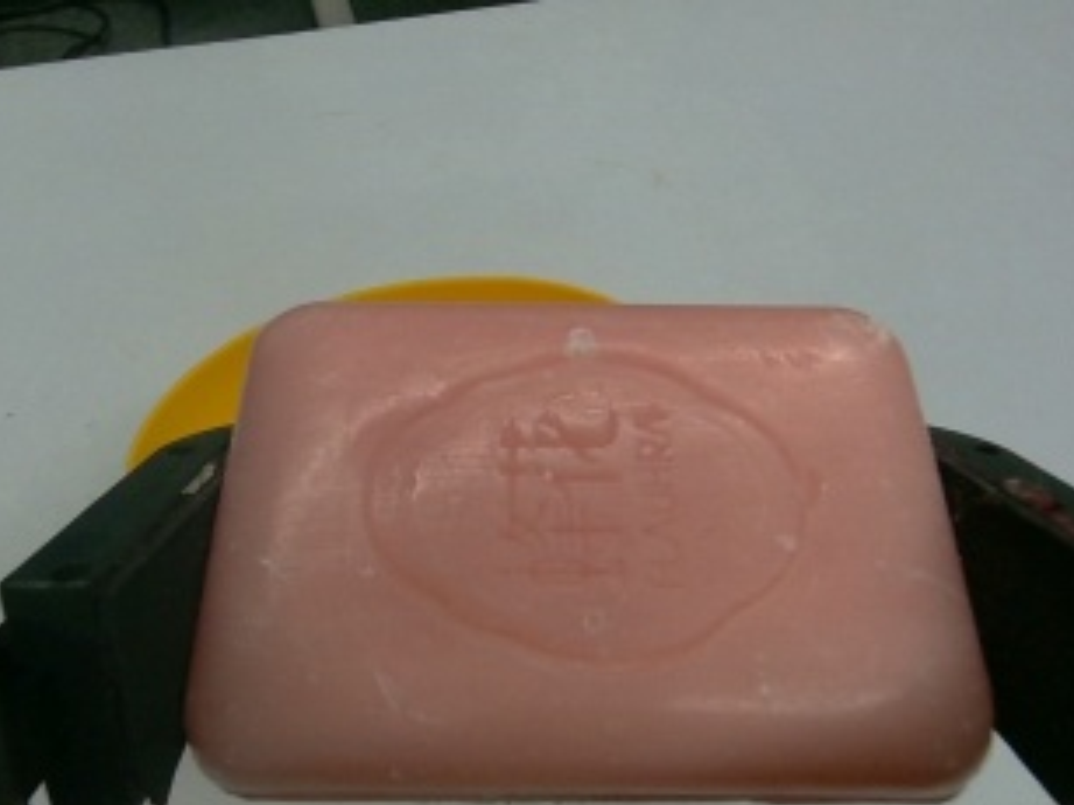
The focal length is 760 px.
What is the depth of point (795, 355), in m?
0.08
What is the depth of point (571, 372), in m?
0.08
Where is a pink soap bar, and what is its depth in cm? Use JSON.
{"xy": [585, 586], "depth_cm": 7.1}
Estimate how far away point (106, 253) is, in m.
0.26
